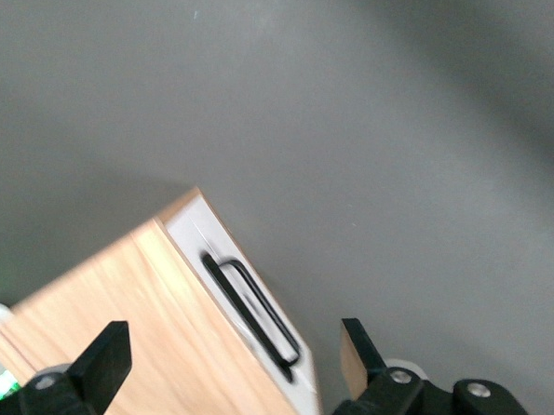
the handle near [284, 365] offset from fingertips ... 4.2 cm right, 16.4 cm down and 27.9 cm forward
